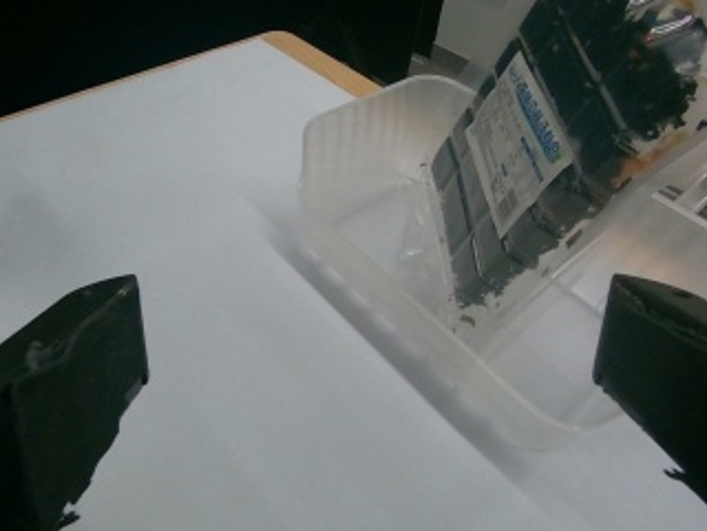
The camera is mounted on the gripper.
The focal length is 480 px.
(1) In this image, which is closer: the bag at pixel [524, 155] or the surface at [49, 288]?
Solution: the bag at pixel [524, 155]
(2) In this image, which is closer: the surface at [701, 352] or the surface at [347, 425]?
Solution: the surface at [701, 352]
(3) In this image, which is closer: the surface at [429, 58] or the surface at [560, 341]?
Solution: the surface at [560, 341]
(4) In this image, which is closer: the surface at [447, 262] or the surface at [283, 82]?
Solution: the surface at [447, 262]
